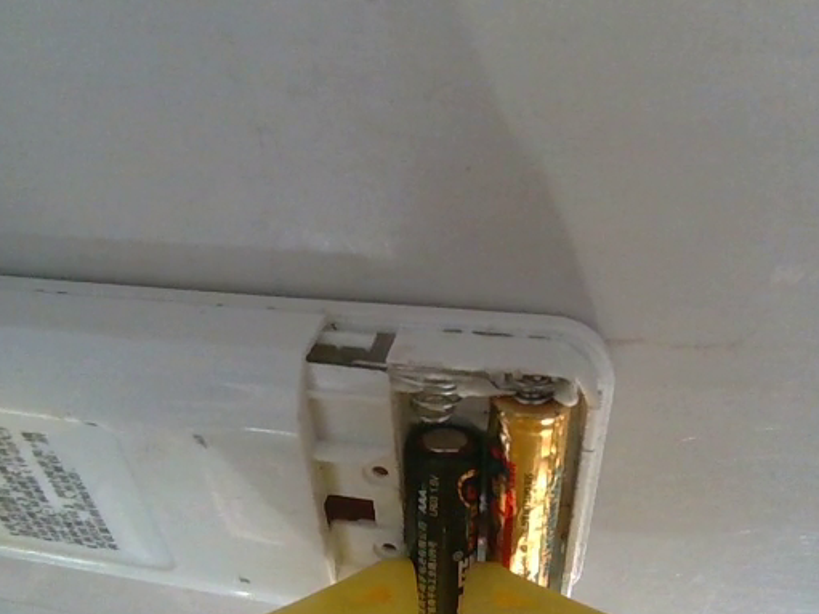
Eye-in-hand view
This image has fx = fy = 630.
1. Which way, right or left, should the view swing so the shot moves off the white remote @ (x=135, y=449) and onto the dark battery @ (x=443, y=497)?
right
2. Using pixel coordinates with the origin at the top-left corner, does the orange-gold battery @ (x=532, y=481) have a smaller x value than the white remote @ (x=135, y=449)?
no
